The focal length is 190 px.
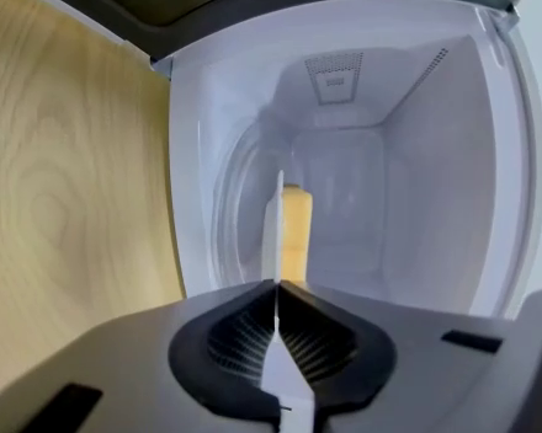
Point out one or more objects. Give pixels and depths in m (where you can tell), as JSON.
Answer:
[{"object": "food", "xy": [298, 234], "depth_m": 0.129}, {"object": "thin white plate", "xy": [272, 226]}]

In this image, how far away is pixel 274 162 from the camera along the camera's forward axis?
0.779ft

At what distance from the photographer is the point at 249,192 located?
0.174 m

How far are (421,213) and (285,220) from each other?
7.63 inches

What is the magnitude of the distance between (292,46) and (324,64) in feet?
0.279

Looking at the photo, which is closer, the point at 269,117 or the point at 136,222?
the point at 136,222

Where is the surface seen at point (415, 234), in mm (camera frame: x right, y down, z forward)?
(196, 30, 216)

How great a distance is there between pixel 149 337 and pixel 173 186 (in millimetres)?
102

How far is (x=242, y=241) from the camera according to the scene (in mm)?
165

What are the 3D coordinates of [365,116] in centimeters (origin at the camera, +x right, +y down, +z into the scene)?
(16.2, -16.8, 26.6)

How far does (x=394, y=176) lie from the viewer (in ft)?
0.883

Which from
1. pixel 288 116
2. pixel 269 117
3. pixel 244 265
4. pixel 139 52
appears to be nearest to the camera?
pixel 139 52

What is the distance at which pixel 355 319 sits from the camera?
6.6 cm

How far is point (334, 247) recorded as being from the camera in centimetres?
37.5

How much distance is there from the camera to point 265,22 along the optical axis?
0.073 meters

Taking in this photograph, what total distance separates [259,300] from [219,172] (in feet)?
0.305

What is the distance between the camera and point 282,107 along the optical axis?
22.3 centimetres

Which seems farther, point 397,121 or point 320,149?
point 320,149
